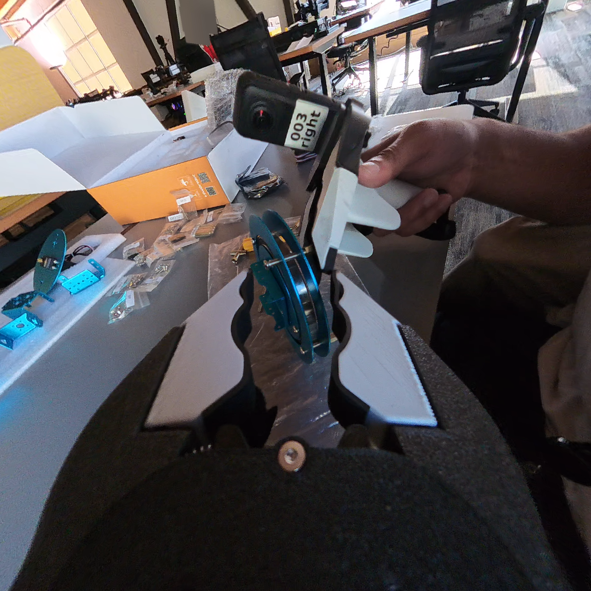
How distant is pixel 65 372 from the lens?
0.955ft

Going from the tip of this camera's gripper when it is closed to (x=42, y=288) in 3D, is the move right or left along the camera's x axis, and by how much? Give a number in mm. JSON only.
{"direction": "left", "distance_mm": 427}

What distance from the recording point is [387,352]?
82 mm

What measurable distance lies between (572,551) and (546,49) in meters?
4.45

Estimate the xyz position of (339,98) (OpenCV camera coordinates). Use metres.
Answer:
(0.594, -2.653, 3.337)

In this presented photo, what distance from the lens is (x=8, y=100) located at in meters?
0.87

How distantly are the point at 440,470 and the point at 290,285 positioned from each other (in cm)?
9.9

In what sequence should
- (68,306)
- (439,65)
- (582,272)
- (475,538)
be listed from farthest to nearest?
(439,65) → (68,306) → (582,272) → (475,538)

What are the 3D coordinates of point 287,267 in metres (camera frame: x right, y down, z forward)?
(-0.005, -0.015, 0.134)

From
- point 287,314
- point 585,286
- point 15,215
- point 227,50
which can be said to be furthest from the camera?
point 227,50

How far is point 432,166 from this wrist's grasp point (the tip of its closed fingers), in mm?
148

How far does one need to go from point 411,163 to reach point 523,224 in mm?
267

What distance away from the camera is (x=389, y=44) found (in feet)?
13.15

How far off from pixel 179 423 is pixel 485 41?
2.39 metres

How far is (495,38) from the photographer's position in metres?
1.45

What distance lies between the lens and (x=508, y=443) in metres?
0.24

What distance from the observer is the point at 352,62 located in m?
3.91

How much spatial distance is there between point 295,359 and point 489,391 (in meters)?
0.23

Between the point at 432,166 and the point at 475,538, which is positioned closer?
the point at 475,538

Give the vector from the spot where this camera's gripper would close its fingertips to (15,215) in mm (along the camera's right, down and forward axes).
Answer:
(-1013, -275, 744)

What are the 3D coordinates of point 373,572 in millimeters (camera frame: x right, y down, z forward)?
(12, 42, 38)

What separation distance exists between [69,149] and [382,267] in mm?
936

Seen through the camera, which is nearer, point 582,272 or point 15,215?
point 582,272

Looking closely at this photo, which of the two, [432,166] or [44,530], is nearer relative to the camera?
[44,530]

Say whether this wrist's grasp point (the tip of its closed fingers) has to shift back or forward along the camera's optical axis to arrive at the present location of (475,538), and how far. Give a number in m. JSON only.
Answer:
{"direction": "back", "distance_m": 0.111}

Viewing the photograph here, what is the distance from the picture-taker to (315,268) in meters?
0.15

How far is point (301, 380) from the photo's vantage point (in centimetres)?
20.9
